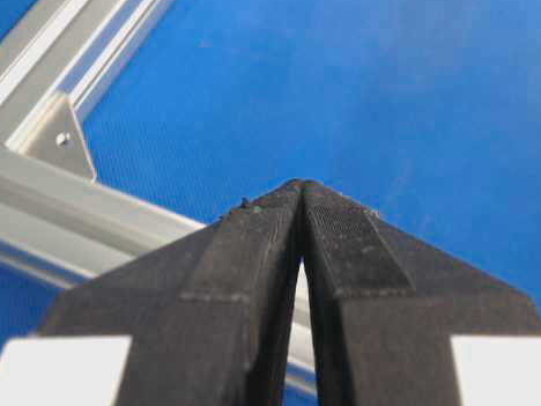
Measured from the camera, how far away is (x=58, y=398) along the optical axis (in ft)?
0.211

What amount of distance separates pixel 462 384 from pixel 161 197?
0.661ft

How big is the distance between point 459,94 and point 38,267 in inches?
6.50

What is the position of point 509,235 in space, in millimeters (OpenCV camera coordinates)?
(81, 11, 250)

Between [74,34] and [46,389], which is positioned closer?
[46,389]

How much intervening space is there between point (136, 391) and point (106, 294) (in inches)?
0.66

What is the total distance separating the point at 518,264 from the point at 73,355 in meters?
0.203

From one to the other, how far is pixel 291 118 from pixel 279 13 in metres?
0.055

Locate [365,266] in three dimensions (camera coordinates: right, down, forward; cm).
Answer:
(1.2, 0.8, 9.0)

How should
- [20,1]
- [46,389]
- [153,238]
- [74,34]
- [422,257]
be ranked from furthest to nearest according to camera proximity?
[20,1], [74,34], [153,238], [422,257], [46,389]

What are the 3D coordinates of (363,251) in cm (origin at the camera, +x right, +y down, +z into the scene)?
(1.2, 0.6, 9.8)

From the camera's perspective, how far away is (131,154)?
267 mm

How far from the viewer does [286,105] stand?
0.278m

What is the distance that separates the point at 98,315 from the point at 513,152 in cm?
22.2

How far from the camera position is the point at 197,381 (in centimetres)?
6.5

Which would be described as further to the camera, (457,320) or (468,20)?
(468,20)

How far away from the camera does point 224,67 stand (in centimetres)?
28.8

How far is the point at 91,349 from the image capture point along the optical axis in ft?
0.226

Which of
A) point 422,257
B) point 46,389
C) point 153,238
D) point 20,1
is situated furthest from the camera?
point 20,1

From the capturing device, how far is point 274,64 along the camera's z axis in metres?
0.289

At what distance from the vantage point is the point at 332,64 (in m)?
0.289

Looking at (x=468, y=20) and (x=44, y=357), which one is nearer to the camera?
(x=44, y=357)

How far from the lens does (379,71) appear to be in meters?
0.287
